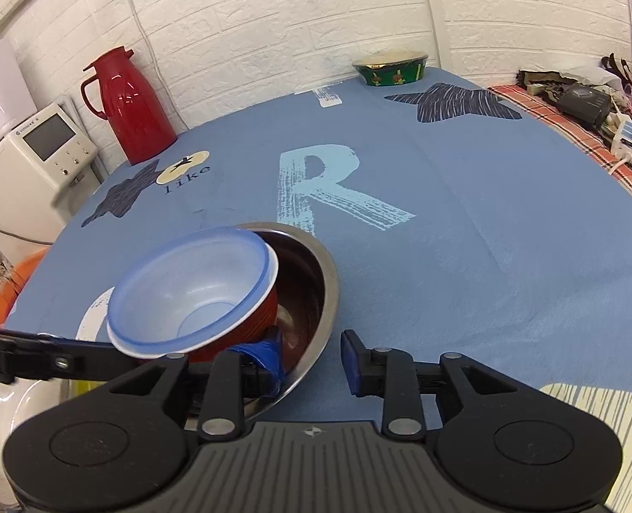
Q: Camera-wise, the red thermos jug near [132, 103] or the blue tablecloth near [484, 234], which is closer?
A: the blue tablecloth
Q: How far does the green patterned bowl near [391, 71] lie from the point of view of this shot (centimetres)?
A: 53.2 cm
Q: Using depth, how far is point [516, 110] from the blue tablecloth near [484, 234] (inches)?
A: 11.6 in
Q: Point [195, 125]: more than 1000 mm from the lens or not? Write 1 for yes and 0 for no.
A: 0
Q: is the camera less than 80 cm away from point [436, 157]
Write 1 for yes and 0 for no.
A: 1
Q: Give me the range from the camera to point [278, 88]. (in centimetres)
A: 69.5 cm
